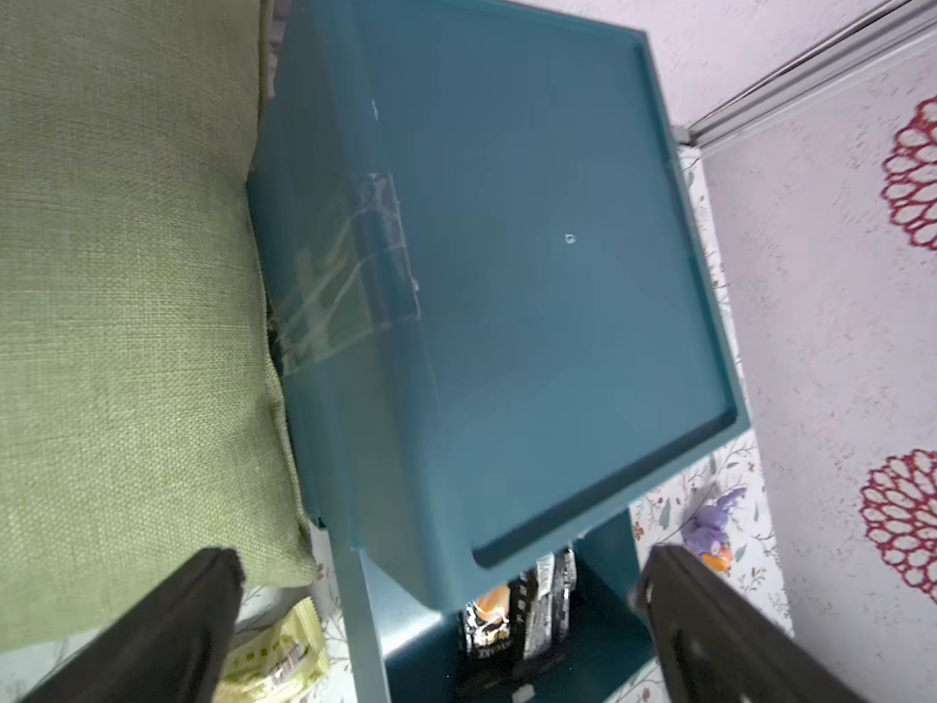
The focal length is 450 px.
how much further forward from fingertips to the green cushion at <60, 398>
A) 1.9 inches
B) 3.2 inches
B)
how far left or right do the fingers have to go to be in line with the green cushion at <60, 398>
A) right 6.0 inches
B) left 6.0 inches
B)
